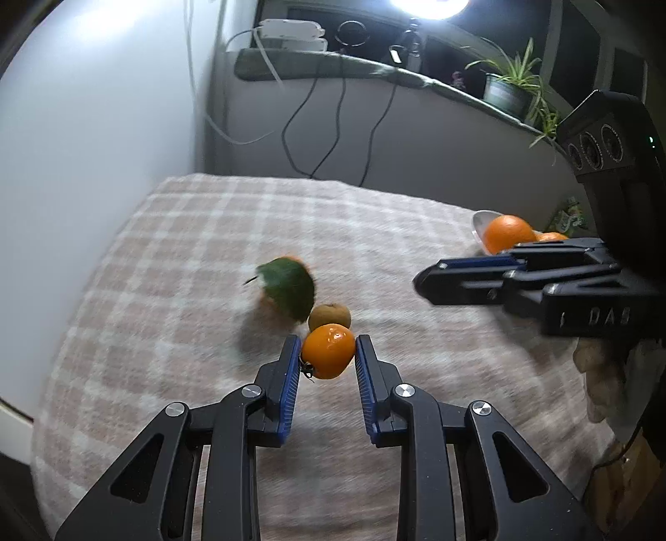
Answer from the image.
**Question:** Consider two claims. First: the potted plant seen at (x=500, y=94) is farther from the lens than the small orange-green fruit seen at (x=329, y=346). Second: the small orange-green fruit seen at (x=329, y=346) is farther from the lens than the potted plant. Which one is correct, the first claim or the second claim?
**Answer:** the first claim

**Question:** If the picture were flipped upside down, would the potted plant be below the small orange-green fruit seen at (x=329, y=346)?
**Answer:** yes

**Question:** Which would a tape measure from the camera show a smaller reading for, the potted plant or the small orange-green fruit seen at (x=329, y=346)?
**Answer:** the small orange-green fruit

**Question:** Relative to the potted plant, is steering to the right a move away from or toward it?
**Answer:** toward

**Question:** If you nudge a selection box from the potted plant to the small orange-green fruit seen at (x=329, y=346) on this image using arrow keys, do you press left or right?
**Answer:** left

